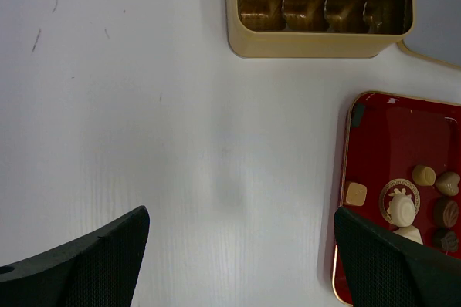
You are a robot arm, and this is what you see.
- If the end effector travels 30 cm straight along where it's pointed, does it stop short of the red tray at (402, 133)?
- No.
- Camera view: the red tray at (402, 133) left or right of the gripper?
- Right.
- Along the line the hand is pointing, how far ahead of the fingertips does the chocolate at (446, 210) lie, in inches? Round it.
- Approx. 4 in.
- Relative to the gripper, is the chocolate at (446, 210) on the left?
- No.
